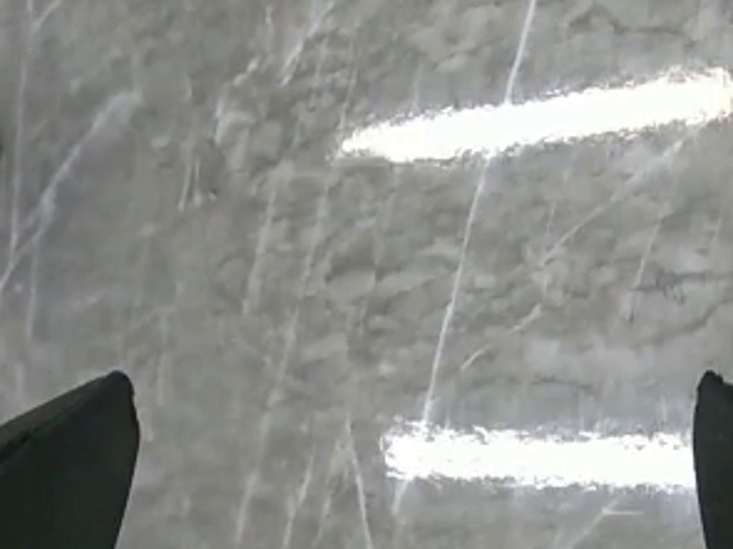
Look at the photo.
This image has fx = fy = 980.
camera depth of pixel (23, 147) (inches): 22.0
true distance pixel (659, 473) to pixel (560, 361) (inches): 2.3
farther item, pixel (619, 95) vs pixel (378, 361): pixel (378, 361)
